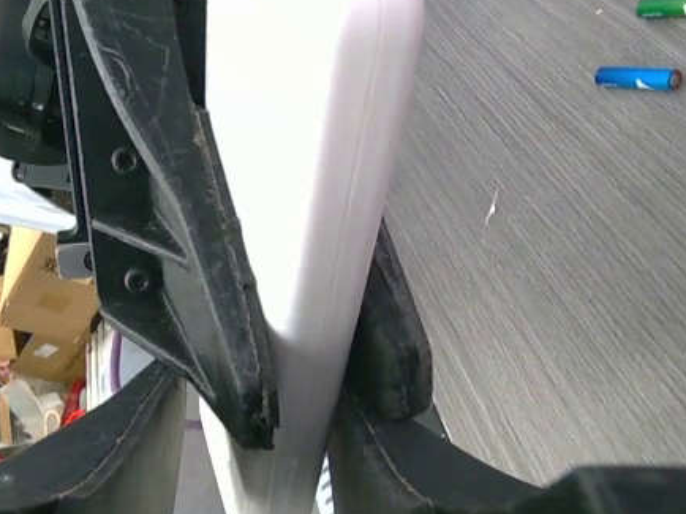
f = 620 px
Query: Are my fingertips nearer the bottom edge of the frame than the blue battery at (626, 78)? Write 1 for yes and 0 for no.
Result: 1
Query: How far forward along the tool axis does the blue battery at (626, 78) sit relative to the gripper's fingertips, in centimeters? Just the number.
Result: 21.1
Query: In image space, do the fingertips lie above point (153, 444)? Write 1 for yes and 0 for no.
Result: 1
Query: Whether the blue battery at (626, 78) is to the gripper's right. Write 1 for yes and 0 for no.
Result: 1
